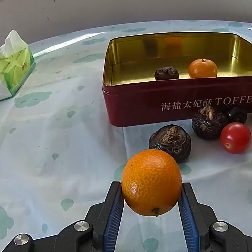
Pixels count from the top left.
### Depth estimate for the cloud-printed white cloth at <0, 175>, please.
17.8 cm

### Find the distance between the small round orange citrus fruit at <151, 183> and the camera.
10.1 cm

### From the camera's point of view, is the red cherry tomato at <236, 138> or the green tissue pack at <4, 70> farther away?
the green tissue pack

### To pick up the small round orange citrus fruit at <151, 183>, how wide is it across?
3.3 cm

